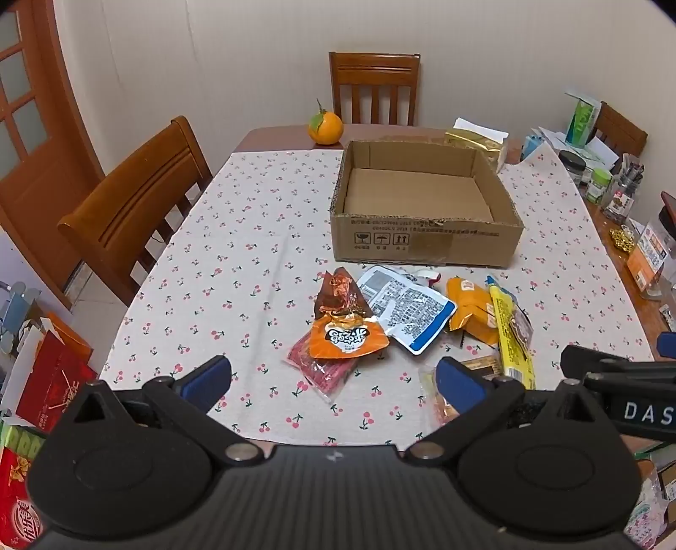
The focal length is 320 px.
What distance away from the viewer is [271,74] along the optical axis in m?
1.167

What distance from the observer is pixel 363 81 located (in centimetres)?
111.1

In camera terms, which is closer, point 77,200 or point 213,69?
point 213,69

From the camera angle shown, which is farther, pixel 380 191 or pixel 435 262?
pixel 380 191

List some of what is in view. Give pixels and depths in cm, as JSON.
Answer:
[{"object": "white-and-blue pouch", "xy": [407, 306], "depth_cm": 31.9}, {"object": "orange pouch", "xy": [347, 336], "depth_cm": 30.9}, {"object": "cherry-print cloth", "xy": [236, 270], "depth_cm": 41.6}, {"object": "brown wrapper", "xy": [340, 292], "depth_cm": 34.8}, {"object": "red pack", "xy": [321, 368], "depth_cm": 29.7}, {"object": "long yellow pack", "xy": [509, 334], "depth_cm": 28.7}]

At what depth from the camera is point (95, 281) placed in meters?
1.454

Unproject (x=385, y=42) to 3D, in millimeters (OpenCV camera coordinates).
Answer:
(214, -1014, 1021)

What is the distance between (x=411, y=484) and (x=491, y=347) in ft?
1.044

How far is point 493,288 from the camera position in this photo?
0.329m

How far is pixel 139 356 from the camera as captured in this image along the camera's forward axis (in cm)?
32.8

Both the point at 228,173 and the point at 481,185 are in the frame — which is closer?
the point at 481,185

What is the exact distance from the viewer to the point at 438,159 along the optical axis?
1.723ft

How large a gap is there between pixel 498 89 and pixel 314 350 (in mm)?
1457

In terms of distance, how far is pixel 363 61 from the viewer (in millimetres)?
1050

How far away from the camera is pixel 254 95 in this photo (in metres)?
1.250

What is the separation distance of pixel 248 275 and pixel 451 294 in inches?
10.18

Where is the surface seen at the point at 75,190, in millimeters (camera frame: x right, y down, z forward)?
(-1593, -578, 1375)

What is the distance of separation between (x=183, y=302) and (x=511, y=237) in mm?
436
